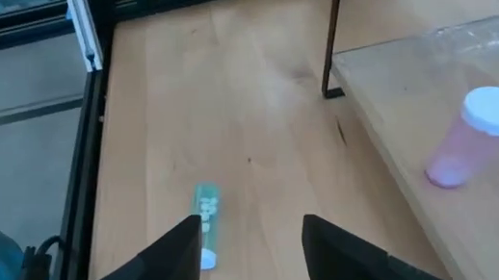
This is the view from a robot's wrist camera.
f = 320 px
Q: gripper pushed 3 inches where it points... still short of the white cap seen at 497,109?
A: no
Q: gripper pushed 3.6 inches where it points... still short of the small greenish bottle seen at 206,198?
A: yes
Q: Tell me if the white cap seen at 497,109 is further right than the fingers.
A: yes
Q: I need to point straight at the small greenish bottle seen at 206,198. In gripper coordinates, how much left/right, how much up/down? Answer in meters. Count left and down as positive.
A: [0.030, 0.055]
